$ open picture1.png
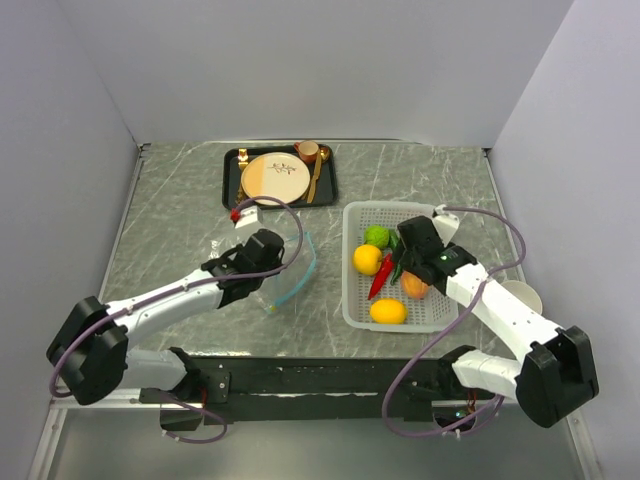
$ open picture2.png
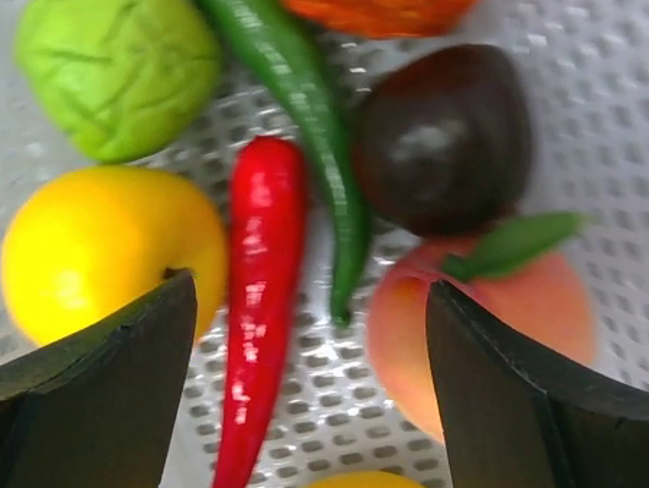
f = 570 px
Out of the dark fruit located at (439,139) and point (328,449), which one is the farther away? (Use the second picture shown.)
point (328,449)

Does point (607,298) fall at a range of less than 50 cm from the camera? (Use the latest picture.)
yes

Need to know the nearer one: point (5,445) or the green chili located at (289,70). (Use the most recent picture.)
point (5,445)

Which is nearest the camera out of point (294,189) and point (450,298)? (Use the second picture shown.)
point (450,298)

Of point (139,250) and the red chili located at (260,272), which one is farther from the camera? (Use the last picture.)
the red chili located at (260,272)

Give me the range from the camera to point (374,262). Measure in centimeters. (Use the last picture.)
~23.8 cm

